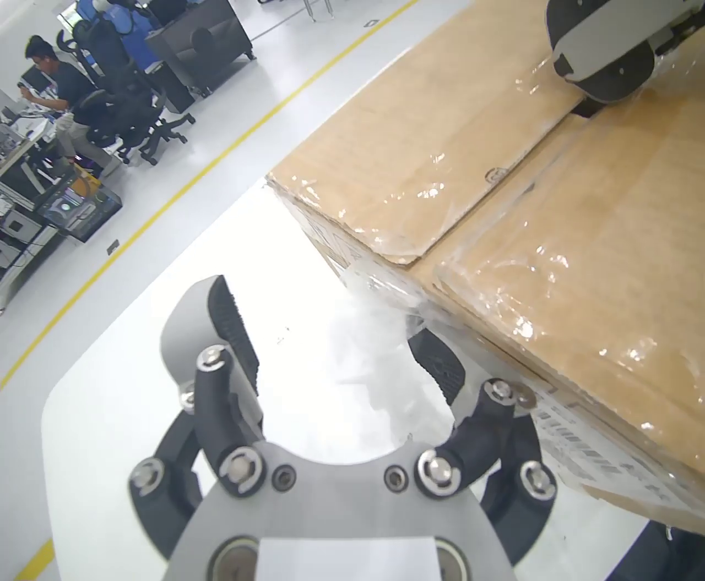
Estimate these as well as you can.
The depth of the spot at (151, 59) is 2.84 m.
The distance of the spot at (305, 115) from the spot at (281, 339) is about 2.05 m.
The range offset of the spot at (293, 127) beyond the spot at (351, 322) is 1.55 m.
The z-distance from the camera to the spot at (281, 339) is 0.31 m.
